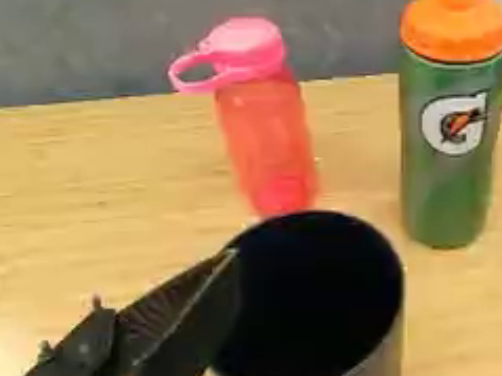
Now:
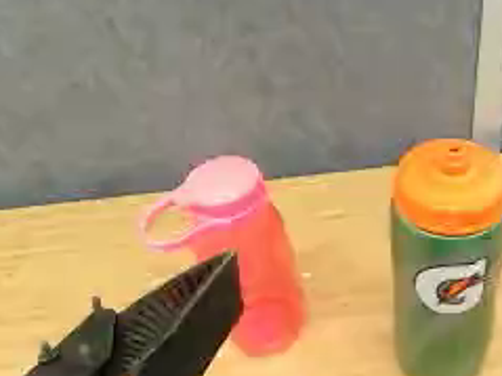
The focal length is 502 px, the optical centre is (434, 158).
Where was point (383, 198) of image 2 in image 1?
[389, 99]
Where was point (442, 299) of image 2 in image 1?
[445, 136]
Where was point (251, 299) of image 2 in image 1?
[270, 156]
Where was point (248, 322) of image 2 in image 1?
[268, 181]
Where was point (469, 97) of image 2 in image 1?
hidden
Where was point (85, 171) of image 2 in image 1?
[105, 72]
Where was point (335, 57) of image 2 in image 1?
out of view
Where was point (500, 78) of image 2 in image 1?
out of view
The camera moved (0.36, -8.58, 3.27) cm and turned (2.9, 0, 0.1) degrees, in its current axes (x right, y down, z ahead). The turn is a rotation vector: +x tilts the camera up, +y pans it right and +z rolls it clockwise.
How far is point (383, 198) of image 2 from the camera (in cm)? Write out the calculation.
In image 1: (389, 99)
Lens distortion: small
Without the rotation = (389, 99) rotated by (-2.9, 0, -0.1) degrees = (389, 125)
Shift in y = 125 - 198 = -73 px
Pixels from centre = 125 - 158 = -33 px
Depth = (focal length * move down - pixels from centre * move ahead) / shift = (502 * (-8.58) - (-33) * 3.27) / (-73) = (-4307.16 - (-107.91)) / (-73) = -4199.25 / (-73) = 57.5 cm
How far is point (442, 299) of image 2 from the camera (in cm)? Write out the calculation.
In image 1: (445, 136)
Lens distortion: small
Without the rotation = (445, 136) rotated by (-2.9, 0, -0.1) degrees = (445, 161)
Shift in y = 161 - 299 = -138 px
Pixels from centre = 161 - 158 = 3 px
Depth = (focal length * move down - pixels from centre * move ahead) / shift = (502 * (-8.58) - 3 * 3.27) / (-138) = (-4307.16 - 9.81) / (-138) = -4316.97 / (-138) = 31.3 cm
